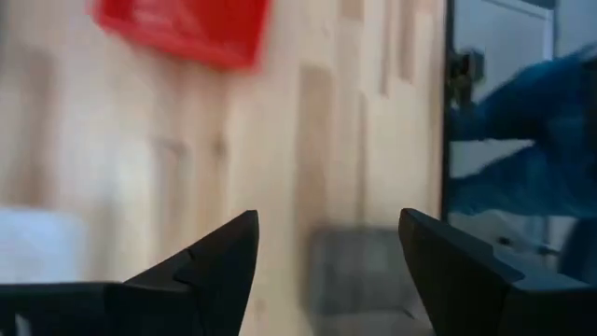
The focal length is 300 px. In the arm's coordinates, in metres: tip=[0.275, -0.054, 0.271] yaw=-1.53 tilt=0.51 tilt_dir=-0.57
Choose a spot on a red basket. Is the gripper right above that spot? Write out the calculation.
Red basket: pixel (208, 31)
Where the gripper would land: (241, 200)
Gap right in the picture ≈ -0.044 m
Gap up in the picture ≈ 0.201 m
Picture right, in the arm's axes = (cos(yaw), sin(yaw)) = (cos(-1.53), sin(-1.53)) = (0.041, -0.999)
Picture up, in the arm's axes = (-sin(yaw), cos(yaw)) = (0.999, 0.041)
Move = gap right · picture right + gap up · picture up = -0.044 · (0.041, -0.999) + 0.201 · (0.999, 0.041) = (0.199, 0.052) m
New position = tip + move = (0.275, -0.054) + (0.199, 0.052) = (0.474, -0.002) m
Distance to move = √(0.199² + 0.052²) = 0.206 m
Lined up (within 0.02 m)? 0.206 ≥ 0.02, so no
